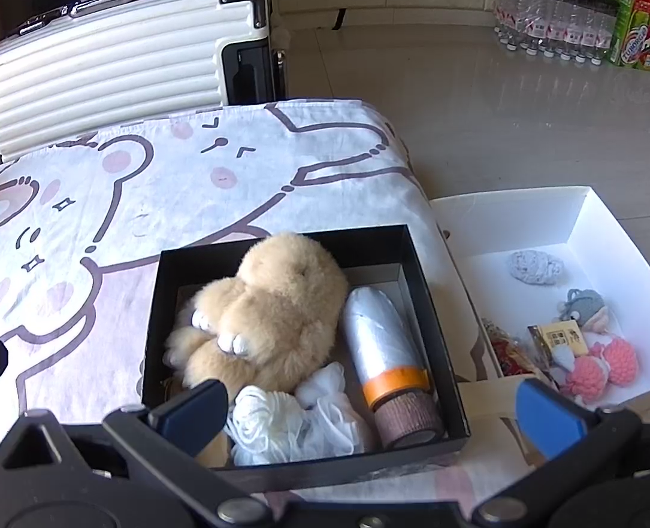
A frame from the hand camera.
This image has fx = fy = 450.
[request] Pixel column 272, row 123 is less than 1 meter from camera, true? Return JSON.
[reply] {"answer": true}
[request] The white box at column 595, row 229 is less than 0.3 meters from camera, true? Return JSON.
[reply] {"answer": false}
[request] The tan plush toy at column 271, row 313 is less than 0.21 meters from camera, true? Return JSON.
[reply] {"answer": false}
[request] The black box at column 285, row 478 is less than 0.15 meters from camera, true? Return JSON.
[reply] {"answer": false}
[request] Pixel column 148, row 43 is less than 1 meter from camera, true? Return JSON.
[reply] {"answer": true}
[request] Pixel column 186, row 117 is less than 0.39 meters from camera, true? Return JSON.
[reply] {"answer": false}
